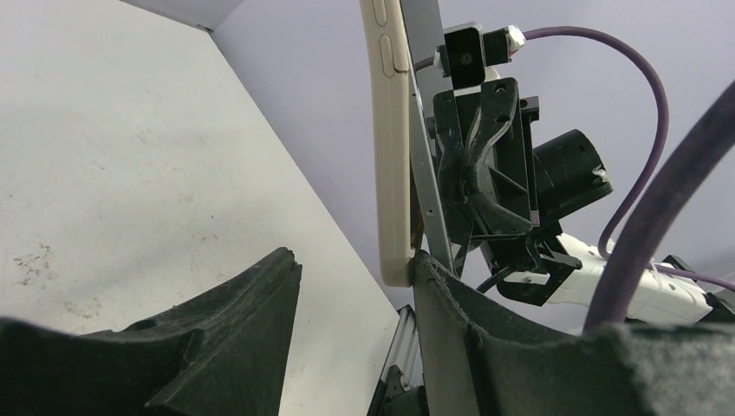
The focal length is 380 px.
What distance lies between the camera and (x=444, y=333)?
0.084 metres

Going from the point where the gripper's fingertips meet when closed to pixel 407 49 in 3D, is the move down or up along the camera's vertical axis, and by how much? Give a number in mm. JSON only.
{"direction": "up", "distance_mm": 66}

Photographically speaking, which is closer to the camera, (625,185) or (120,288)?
(120,288)

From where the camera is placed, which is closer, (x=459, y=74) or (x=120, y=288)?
(x=459, y=74)

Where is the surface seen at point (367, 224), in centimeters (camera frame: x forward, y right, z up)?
(81.1, 0.6, -2.6)

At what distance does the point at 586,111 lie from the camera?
26.82 inches

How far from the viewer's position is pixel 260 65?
79.7cm

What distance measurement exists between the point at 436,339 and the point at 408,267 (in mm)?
47

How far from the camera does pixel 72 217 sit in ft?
1.048

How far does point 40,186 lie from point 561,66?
0.766m

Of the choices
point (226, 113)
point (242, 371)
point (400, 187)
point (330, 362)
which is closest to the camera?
point (242, 371)

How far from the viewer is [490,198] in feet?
0.582

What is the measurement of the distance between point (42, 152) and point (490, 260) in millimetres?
414

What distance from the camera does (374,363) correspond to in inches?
23.71

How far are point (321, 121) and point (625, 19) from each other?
0.577 metres

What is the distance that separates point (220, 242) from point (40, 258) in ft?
0.622

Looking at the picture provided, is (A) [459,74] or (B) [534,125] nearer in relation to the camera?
(A) [459,74]

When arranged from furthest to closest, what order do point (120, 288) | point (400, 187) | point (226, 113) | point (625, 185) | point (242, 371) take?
point (625, 185)
point (226, 113)
point (120, 288)
point (400, 187)
point (242, 371)

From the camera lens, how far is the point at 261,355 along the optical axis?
0.099m

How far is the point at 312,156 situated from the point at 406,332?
414mm

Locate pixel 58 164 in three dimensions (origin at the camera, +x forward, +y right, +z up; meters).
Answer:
(0.336, -0.279, 0.044)

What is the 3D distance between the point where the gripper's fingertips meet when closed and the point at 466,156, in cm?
7.5

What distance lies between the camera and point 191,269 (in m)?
0.400

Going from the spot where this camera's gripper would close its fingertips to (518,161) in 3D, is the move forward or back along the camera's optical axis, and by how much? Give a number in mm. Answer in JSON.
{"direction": "forward", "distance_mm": 78}

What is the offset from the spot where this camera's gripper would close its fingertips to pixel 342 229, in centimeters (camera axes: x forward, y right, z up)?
(67.4, -4.4, -1.9)

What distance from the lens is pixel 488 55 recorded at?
273mm

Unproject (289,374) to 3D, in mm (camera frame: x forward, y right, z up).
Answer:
(433, -89, -188)
